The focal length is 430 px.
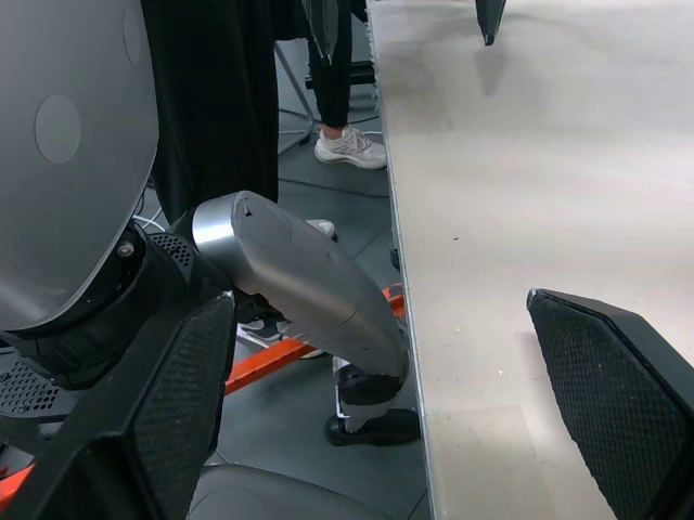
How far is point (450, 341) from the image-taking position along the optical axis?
0.388ft

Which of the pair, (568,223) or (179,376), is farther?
(568,223)

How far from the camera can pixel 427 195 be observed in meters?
0.161

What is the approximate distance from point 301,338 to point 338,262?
0.290 feet

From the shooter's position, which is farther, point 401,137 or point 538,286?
point 401,137

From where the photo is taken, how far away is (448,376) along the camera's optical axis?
0.112m

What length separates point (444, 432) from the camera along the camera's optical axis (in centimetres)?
10.3

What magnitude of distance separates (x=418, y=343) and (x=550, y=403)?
0.117 feet

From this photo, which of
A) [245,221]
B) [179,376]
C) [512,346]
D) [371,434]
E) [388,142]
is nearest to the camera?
[179,376]

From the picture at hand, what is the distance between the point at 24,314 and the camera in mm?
131

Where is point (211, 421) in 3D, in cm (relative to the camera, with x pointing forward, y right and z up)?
(8.3, -2.5, -3.2)

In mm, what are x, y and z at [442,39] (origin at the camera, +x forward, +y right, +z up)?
(248, 60, 129)

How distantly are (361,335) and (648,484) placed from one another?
1.310 ft

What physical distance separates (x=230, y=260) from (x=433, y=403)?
23.8 cm

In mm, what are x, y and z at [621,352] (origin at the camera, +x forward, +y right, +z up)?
(69, 46, -15)

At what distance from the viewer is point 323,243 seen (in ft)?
1.287

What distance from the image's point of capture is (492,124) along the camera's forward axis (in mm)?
187

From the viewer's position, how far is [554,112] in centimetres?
18.7

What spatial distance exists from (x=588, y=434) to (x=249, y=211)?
0.954ft

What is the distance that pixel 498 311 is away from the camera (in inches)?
4.83

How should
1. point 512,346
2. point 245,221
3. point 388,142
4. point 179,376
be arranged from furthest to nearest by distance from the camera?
1. point 245,221
2. point 388,142
3. point 512,346
4. point 179,376

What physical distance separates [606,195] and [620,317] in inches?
3.66

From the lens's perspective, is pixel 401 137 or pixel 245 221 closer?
pixel 401 137
